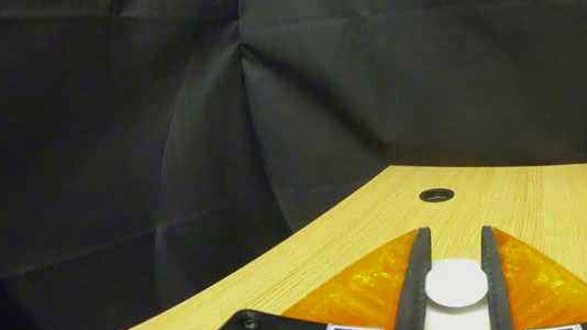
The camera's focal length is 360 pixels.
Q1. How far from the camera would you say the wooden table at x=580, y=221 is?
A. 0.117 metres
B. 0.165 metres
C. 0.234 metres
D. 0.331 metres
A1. D. 0.331 metres

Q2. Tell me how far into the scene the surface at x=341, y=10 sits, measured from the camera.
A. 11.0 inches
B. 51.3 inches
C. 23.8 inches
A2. C. 23.8 inches

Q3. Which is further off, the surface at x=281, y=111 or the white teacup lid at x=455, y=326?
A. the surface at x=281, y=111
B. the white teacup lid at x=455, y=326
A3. A. the surface at x=281, y=111

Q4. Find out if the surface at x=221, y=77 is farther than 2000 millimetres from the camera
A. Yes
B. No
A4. B. No

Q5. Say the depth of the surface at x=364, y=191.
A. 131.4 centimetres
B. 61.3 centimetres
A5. B. 61.3 centimetres

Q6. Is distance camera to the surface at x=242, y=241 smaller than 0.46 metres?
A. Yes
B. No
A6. B. No

